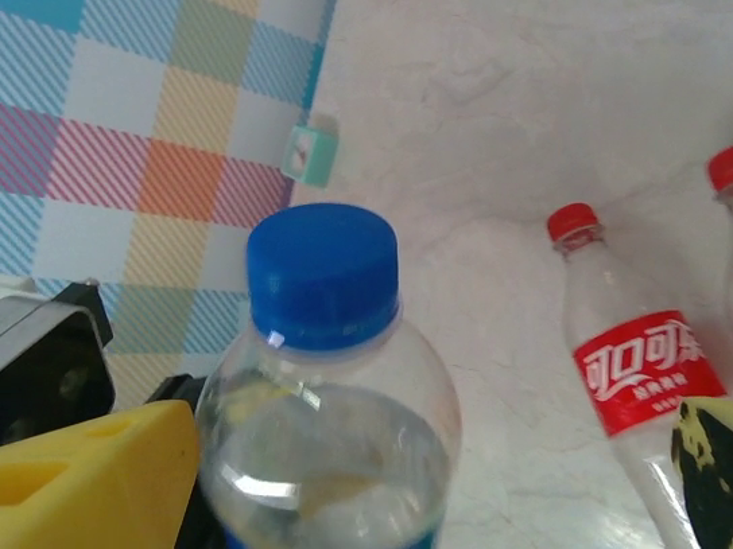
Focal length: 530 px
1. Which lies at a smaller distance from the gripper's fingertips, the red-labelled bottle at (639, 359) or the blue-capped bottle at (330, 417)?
The blue-capped bottle.
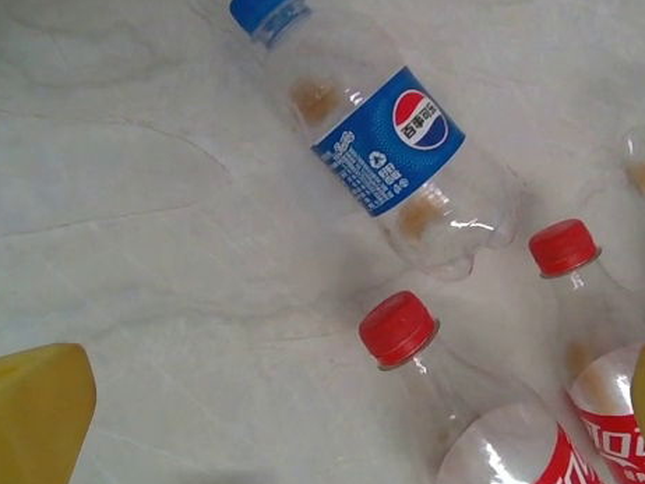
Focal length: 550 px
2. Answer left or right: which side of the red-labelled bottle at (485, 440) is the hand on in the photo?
Left.
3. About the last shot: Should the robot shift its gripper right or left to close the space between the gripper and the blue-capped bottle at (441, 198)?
Right.
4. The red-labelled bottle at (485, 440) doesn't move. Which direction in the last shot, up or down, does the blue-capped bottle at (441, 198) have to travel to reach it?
Down.
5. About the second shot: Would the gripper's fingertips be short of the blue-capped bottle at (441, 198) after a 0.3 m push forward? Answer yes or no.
No.
